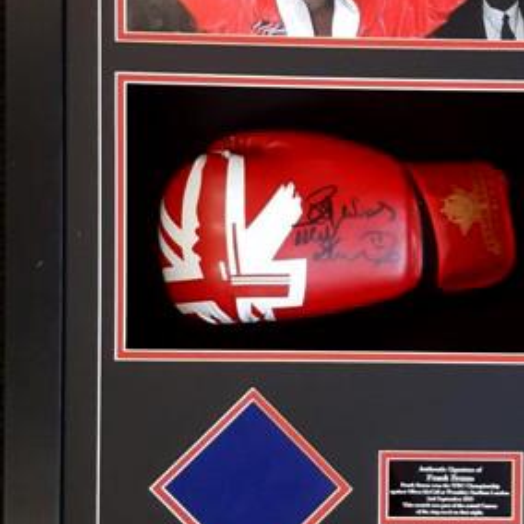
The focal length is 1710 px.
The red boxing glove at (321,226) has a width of 15 cm.
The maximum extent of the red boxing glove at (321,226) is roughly 30 cm.
